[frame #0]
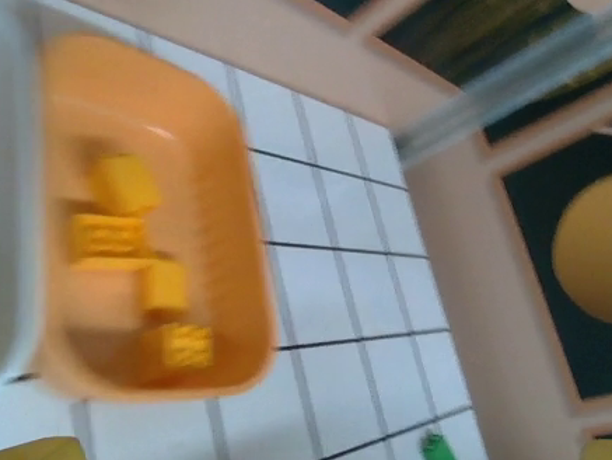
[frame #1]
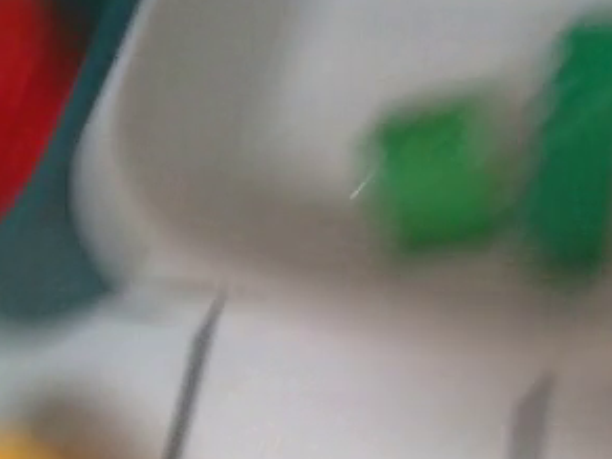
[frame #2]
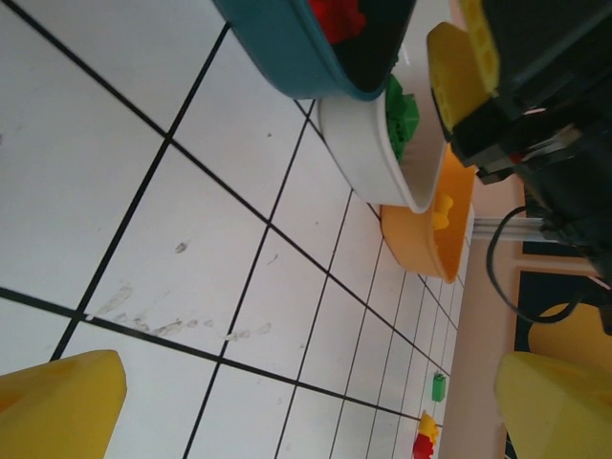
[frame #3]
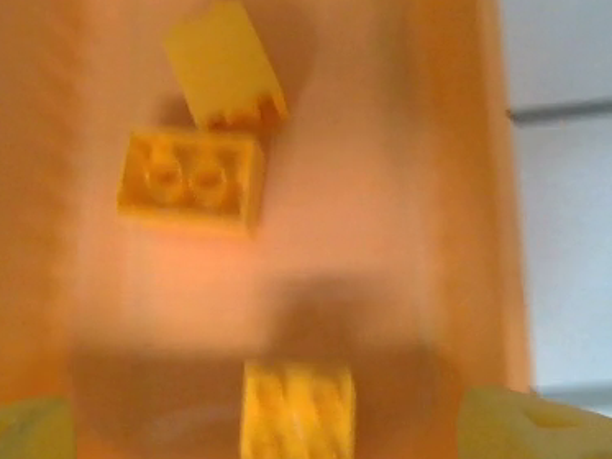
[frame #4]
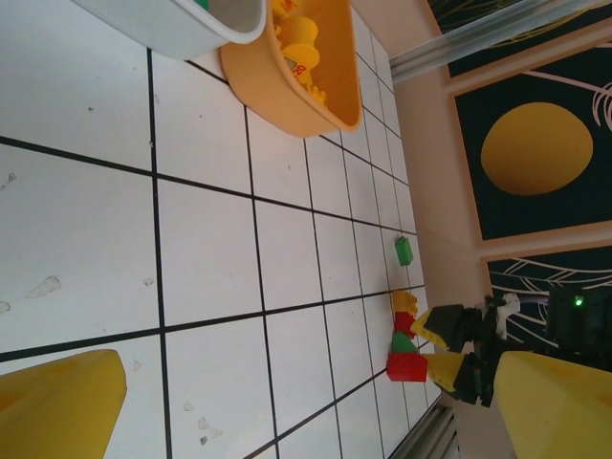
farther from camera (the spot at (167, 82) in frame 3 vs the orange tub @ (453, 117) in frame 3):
the spot at (167, 82) in frame 3
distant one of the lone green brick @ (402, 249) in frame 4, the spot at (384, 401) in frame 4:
the lone green brick @ (402, 249) in frame 4
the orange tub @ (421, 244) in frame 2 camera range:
16.6 inches
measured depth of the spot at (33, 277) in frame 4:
7.0 inches
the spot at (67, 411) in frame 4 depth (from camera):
2.9 inches
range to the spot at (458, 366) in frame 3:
8.3 inches
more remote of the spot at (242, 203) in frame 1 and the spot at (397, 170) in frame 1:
the spot at (242, 203) in frame 1
